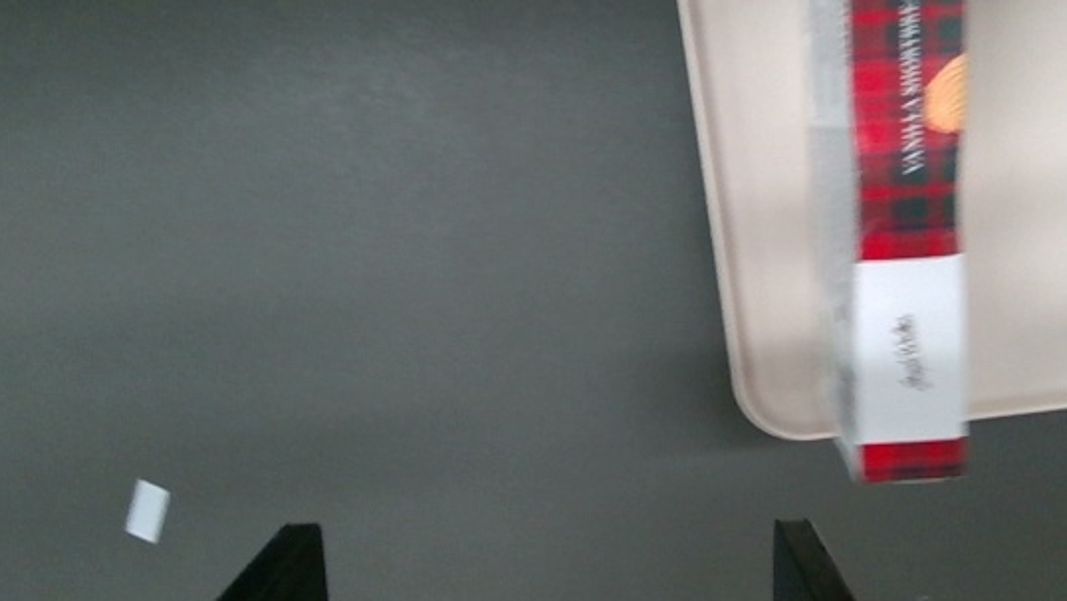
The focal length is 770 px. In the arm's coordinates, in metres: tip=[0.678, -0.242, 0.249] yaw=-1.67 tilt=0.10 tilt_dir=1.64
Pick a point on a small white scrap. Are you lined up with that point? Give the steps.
Small white scrap: at (149, 508)
Spot straight below the gripper: (620, 297)
Offset right in the image: about -0.280 m
Offset up in the image: about -0.132 m
Image right, in the arm's axes = (cos(yaw), sin(yaw)) = (cos(-1.67), sin(-1.67)) = (-0.099, -0.995)
Image up, in the arm's axes = (-sin(yaw), cos(yaw)) = (0.995, -0.099)
Move = offset right * image right + offset up * image up = -0.280 * (-0.099, -0.995) + (-0.132) * (0.995, -0.099) = (-0.104, 0.292) m
Target = tip + move = (0.678, -0.242) + (-0.104, 0.292) = (0.574, 0.050) m
Length of the move = sqrt((-0.104)^2 + 0.292^2) = 0.310 m
Lined up (within 0.02 m)? 0.310 >= 0.02, so no
